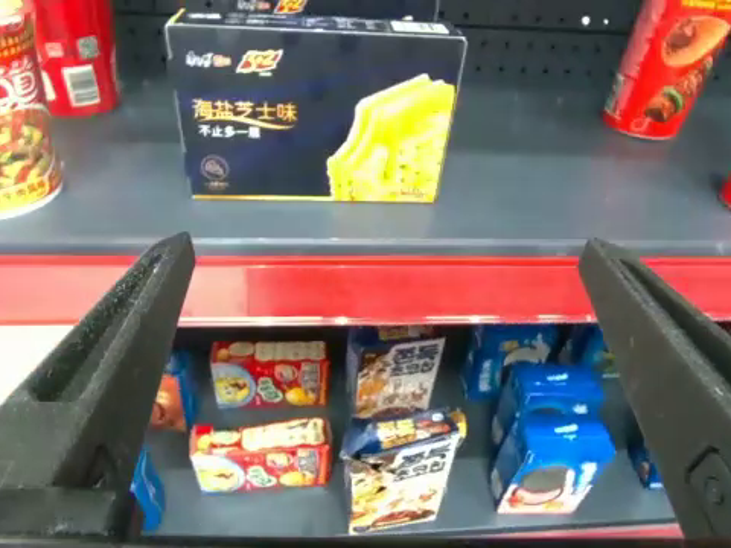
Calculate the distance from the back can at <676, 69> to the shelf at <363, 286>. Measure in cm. 32.6cm
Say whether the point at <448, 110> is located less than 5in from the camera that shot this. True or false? false
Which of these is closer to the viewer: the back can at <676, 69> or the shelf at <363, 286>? the shelf
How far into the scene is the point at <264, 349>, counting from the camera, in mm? 616mm
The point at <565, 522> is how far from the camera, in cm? 58.6cm
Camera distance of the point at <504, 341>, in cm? 65.5cm
